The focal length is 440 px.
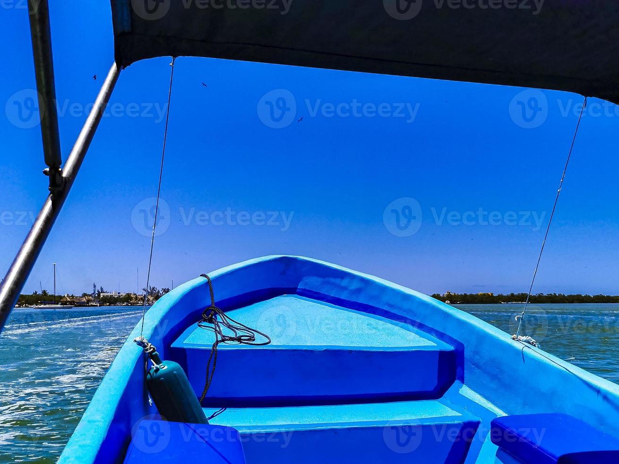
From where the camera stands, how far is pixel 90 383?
8220 mm

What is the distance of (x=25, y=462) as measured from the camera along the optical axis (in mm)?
4402

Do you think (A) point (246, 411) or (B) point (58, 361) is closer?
(A) point (246, 411)

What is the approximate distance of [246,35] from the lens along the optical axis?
137 centimetres

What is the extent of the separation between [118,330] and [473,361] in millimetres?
22659

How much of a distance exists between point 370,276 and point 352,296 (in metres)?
0.24

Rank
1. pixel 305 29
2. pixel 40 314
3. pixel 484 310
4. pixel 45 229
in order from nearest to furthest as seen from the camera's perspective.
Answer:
pixel 45 229, pixel 305 29, pixel 484 310, pixel 40 314

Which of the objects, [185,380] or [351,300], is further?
[351,300]

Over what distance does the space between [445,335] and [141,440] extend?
1.99 meters

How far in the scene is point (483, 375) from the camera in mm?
2269

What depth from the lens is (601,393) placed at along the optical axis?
1600 mm

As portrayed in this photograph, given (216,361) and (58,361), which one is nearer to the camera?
(216,361)

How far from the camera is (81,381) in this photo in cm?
854

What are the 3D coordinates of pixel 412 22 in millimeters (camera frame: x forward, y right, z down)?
(1280, 308, -623)

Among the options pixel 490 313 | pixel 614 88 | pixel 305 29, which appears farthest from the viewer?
pixel 490 313

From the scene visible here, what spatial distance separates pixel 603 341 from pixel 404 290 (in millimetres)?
14394

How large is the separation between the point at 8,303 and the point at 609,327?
24.5 metres

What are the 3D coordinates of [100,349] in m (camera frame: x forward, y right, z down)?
(14.26, -6.62, 3.73)

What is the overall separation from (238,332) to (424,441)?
1355mm

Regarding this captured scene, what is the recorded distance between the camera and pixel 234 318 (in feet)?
10.7

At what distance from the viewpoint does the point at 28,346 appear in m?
17.2

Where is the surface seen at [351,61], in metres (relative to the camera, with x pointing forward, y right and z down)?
(1.50, 0.15, -0.59)

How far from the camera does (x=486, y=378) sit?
2242 mm
